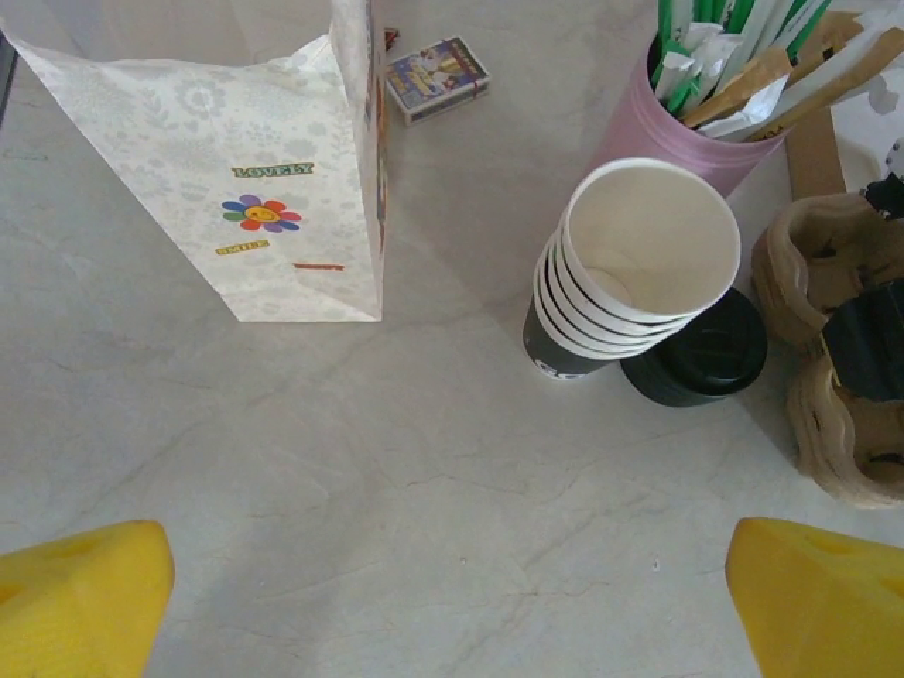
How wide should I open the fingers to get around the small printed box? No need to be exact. Around 86 millimeters.
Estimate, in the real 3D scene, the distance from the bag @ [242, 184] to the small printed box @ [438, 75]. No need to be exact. Around 302 millimeters.
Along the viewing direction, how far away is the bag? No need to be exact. Around 260 millimeters.
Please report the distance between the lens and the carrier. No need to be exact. Around 349 millimeters.
